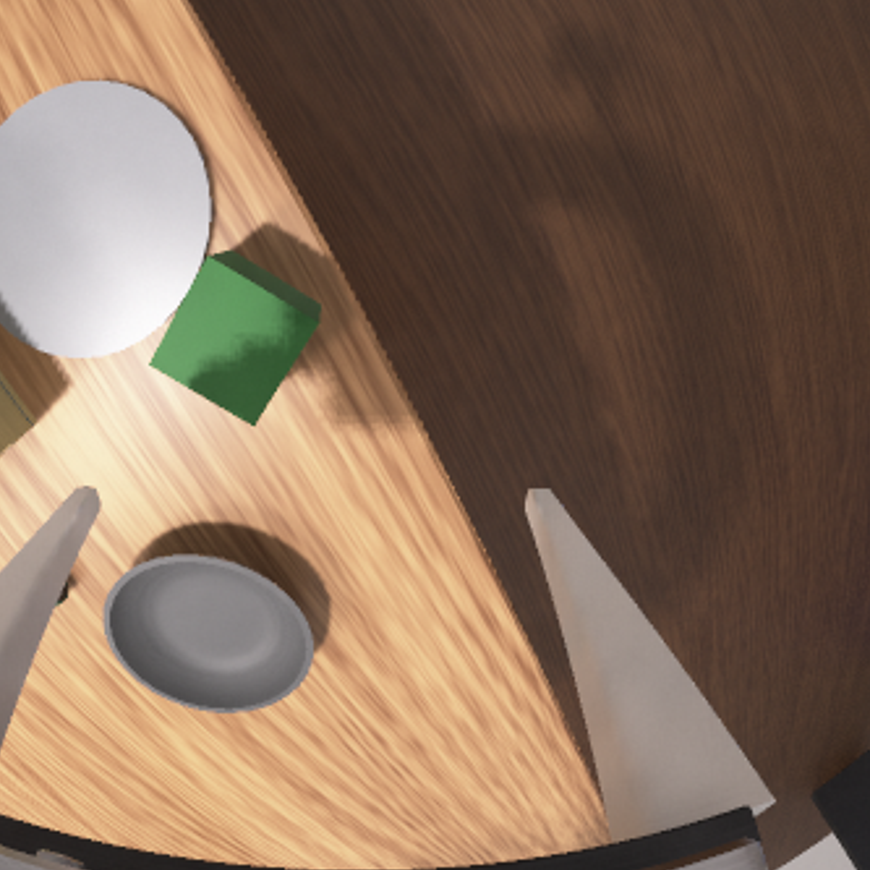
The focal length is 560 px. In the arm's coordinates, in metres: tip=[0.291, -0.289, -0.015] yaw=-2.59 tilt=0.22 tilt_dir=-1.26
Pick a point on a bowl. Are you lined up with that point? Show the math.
Bowl: at (207, 633)
Going straight down, the gripper lands at: (314, 384)
Gap right in the picture ~ -0.050 m
Gap up in the picture ~ -0.109 m
Picture right, in the arm's axes = (cos(yaw), sin(yaw)) = (cos(-2.59), sin(-2.59)) = (-0.852, -0.524)
Picture up, in the arm's axes = (-sin(yaw), cos(yaw)) = (0.524, -0.852)
Move = gap right * picture right + gap up * picture up = -0.050 * (-0.852, -0.524) + (-0.109) * (0.524, -0.852) = (-0.015, 0.119) m
Target = tip + move = (0.291, -0.289) + (-0.015, 0.119) = (0.276, -0.170) m
Distance to move = sqrt((-0.015)**2 + 0.119**2) = 0.120 m
Lined up (within 0.02 m)? 0.120 >= 0.02, so no
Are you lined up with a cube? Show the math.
Cube: at (236, 335)
Going straight down, the gripper lands at: (314, 384)
Gap right in the picture ~ -0.020 m
Gap up in the picture ~ 0.025 m
Picture right, in the arm's axes = (cos(yaw), sin(yaw)) = (cos(-2.59), sin(-2.59)) = (-0.852, -0.524)
Picture up, in the arm's axes = (-sin(yaw), cos(yaw)) = (0.524, -0.852)
Move = gap right * picture right + gap up * picture up = -0.020 * (-0.852, -0.524) + 0.025 * (0.524, -0.852) = (0.030, -0.011) m
Target = tip + move = (0.291, -0.289) + (0.030, -0.011) = (0.321, -0.300) m
Distance to move = sqrt(0.030**2 + (-0.011)**2) = 0.032 m
Lined up (within 0.02 m)? 0.032 >= 0.02, so no
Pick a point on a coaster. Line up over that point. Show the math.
Coaster: at (87, 218)
Going straight down, the gripper lands at: (314, 384)
Gap right in the picture ~ -0.076 m
Gap up in the picture ~ 0.062 m
Picture right, in the arm's axes = (cos(yaw), sin(yaw)) = (cos(-2.59), sin(-2.59)) = (-0.852, -0.524)
Picture up, in the arm's axes = (-sin(yaw), cos(yaw)) = (0.524, -0.852)
Move = gap right * picture right + gap up * picture up = -0.076 * (-0.852, -0.524) + 0.062 * (0.524, -0.852) = (0.097, -0.013) m
Target = tip + move = (0.291, -0.289) + (0.097, -0.013) = (0.388, -0.302) m
Distance to move = sqrt(0.097**2 + (-0.013)**2) = 0.098 m
Lined up already (within 0.02 m)? 0.098 >= 0.02, so no
